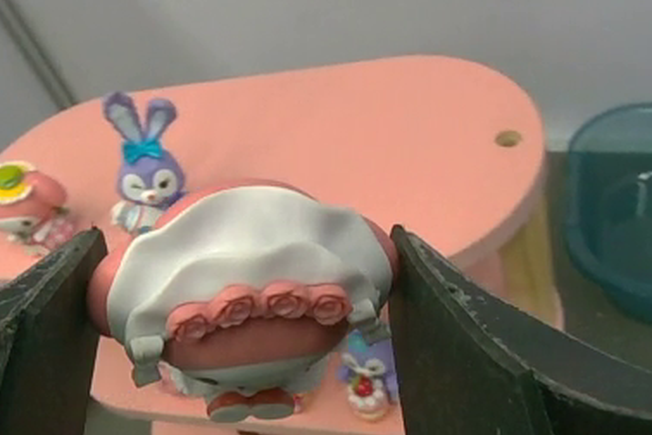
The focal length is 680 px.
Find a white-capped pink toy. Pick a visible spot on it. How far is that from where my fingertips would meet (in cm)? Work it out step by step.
Where the fingertips would meet: at (248, 242), depth ≈ 14.9 cm
White-capped pink toy: at (252, 278), depth ≈ 11.2 cm
Ahead = object depth - fingertip depth = 11.2 - 14.9 = -3.7 cm
Right of the fingertips ≈ 0.2 cm
Down from the fingertips ≈ 0.1 cm
Distance = √(ahead² + right² + down²) = √((-3.7)² + 0.2² + 0.1²) = 3.7 cm
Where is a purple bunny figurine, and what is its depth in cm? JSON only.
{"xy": [152, 178], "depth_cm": 36.3}
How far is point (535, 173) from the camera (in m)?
0.34
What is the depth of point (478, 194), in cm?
34.0
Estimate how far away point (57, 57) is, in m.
1.10
